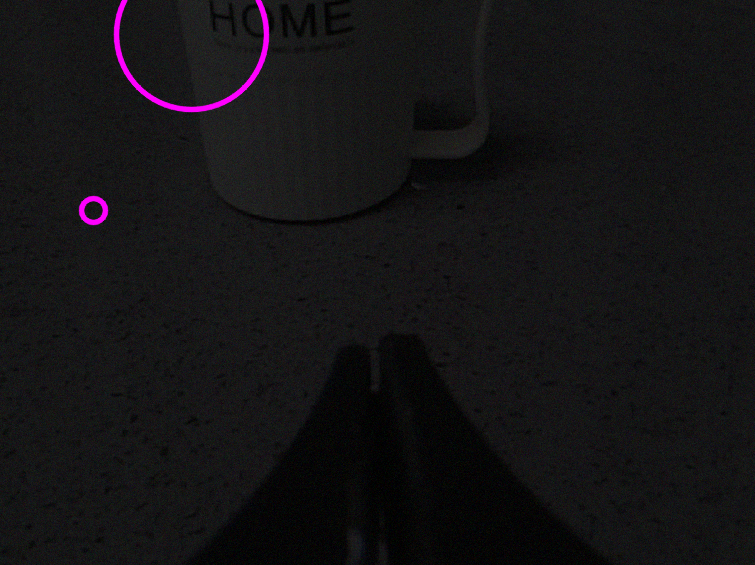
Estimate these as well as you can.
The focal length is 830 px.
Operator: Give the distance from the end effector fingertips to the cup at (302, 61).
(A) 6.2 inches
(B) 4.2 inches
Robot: A
